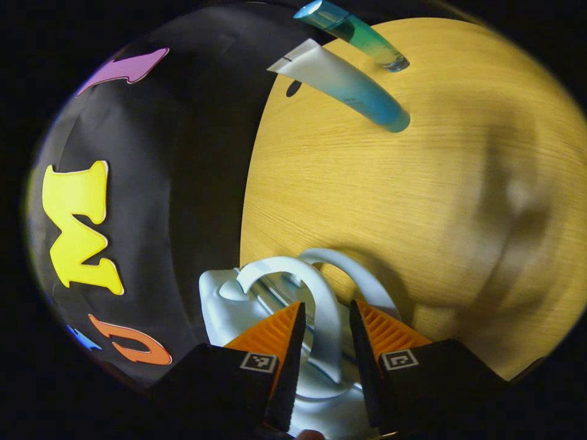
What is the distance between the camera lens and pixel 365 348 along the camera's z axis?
72 millimetres

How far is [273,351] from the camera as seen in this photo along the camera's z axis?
0.074 m

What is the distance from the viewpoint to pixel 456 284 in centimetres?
10.0

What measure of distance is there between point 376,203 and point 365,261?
0.210ft

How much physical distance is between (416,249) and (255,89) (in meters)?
0.479

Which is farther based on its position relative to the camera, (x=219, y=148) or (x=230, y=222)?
(x=230, y=222)

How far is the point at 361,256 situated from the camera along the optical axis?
17.7cm

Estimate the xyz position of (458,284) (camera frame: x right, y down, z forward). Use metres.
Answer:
(0.121, 0.057, 0.098)

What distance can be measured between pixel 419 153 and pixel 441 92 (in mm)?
77

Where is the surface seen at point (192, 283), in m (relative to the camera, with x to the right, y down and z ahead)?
(-0.249, 0.167, 0.400)

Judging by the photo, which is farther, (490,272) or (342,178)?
(342,178)

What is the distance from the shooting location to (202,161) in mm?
356

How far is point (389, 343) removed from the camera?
70 millimetres

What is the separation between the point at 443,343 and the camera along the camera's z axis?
4.9 cm

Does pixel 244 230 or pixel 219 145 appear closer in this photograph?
pixel 219 145

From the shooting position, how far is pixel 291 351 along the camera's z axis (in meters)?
0.077

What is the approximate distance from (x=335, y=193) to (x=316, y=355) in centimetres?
17.4
